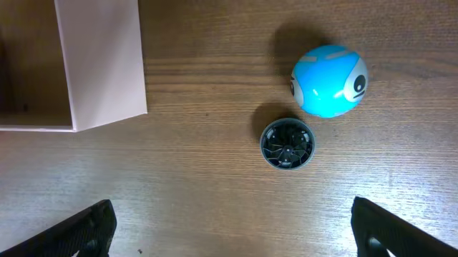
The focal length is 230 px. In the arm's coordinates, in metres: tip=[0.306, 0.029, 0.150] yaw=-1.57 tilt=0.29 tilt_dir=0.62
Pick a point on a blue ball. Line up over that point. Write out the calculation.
Blue ball: at (330, 82)
Spot straight below the gripper: (253, 132)
Offset right in the picture ≈ 0.060 m
Offset up in the picture ≈ 0.054 m
Picture right, in the arm's axes = (cos(yaw), sin(yaw)) = (cos(-1.57), sin(-1.57)) = (0.001, -1.000)
Picture up, in the arm's axes = (-sin(yaw), cos(yaw)) = (1.000, 0.001)
Move = offset right × picture right + offset up × picture up = 0.060 × (0.001, -1.000) + 0.054 × (1.000, 0.001) = (0.054, -0.060) m
New position = tip + move = (0.306, 0.029) + (0.054, -0.060) = (0.360, -0.031) m
Length of the move = √(0.054² + (-0.060)²) = 0.081 m
Already lined up (within 0.02 m)? 0.081 ≥ 0.02, so no
